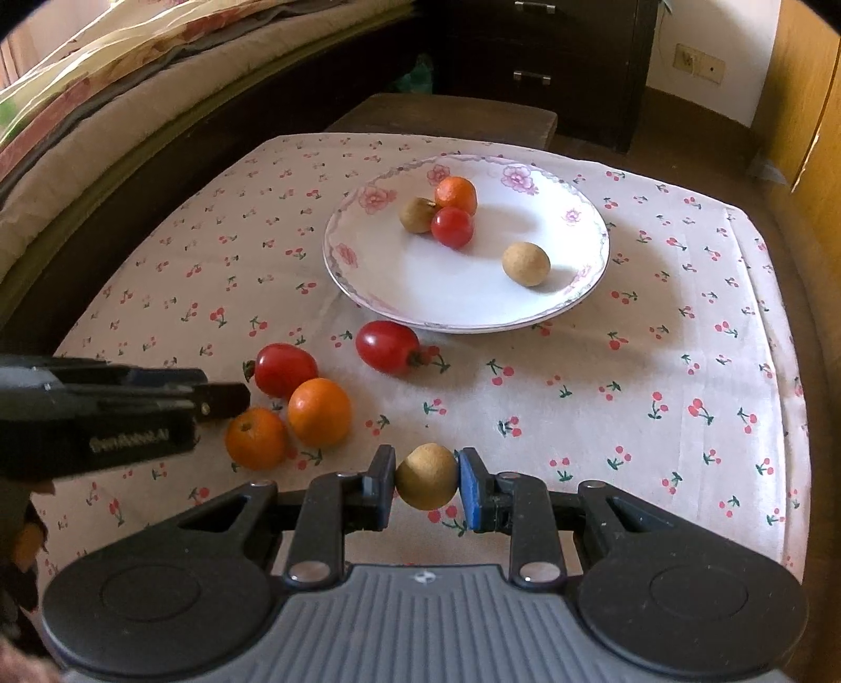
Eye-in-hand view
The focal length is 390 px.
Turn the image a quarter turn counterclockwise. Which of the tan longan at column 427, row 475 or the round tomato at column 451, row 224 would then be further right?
The tan longan.
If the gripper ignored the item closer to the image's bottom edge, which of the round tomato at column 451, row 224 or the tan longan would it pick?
The round tomato.
